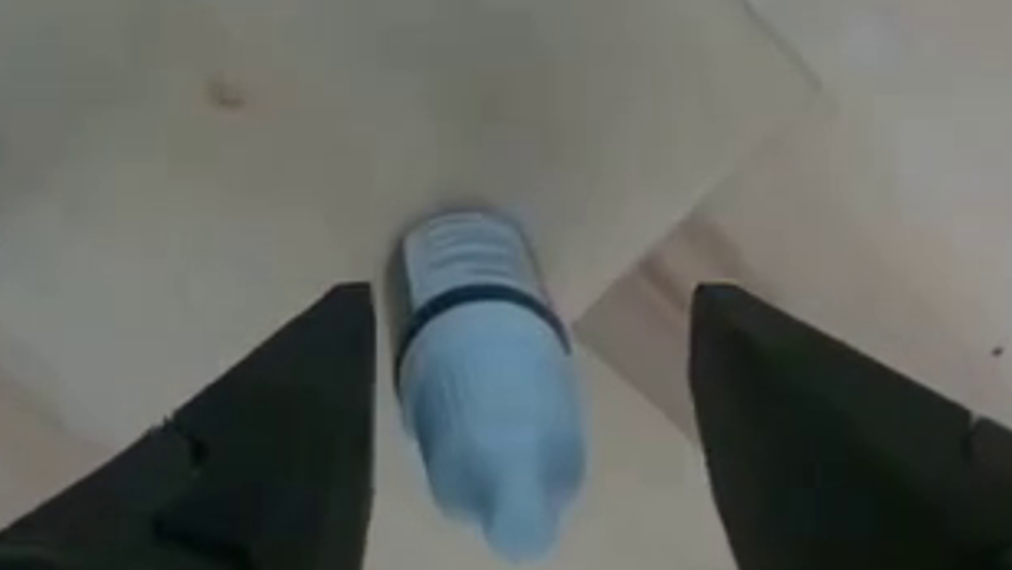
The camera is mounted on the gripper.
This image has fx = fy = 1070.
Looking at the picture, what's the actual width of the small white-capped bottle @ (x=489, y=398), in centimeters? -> about 1.7 cm
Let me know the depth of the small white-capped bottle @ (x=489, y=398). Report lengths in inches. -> about 3.9 in
